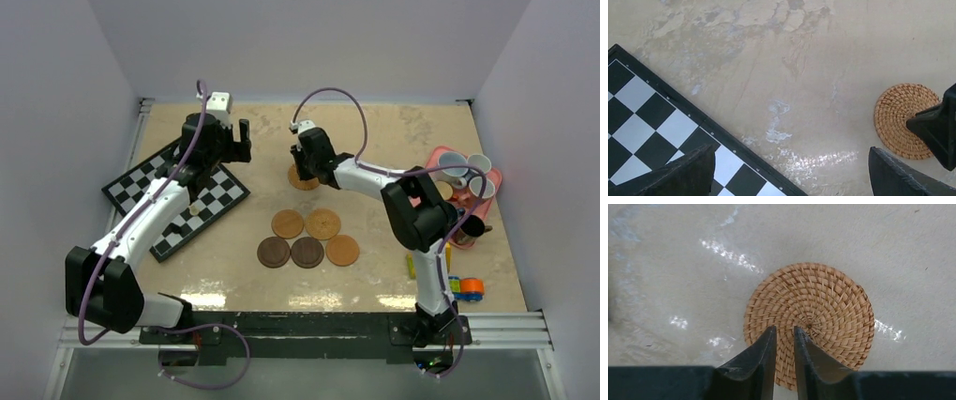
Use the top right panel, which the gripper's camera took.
Camera view: the chessboard at (x=639, y=126) left or right of the gripper?
left
How much more forward travel do the fingers need to be level with the chessboard at (x=639, y=126)? Roughly is fine. Spell it out.
twelve centimetres
